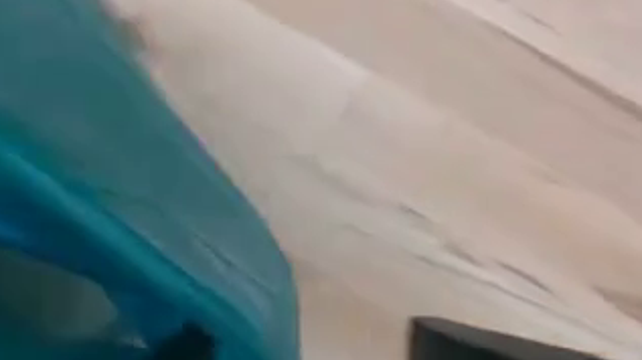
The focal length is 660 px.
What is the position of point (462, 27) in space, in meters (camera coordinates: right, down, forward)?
(0.062, -0.068, 0.307)

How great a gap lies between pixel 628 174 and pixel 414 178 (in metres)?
0.091

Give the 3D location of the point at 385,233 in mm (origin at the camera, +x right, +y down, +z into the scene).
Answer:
(29, 25, 302)

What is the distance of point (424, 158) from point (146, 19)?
14.7 centimetres

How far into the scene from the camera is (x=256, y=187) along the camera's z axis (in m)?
0.306

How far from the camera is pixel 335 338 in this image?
30.0 centimetres

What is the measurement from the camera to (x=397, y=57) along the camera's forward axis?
30.7 centimetres

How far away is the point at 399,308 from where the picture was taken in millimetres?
299

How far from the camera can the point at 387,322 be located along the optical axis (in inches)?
11.77

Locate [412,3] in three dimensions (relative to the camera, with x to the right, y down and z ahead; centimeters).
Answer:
(4.0, -7.9, 30.8)

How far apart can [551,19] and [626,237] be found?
0.101 meters

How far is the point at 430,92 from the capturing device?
0.305 m

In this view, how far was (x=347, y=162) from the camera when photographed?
0.305m

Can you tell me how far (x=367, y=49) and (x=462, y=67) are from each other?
0.043 m

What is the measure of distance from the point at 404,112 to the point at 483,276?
0.267 ft

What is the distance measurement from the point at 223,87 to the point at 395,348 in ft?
0.475

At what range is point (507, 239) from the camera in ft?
0.982

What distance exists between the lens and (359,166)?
30.4cm
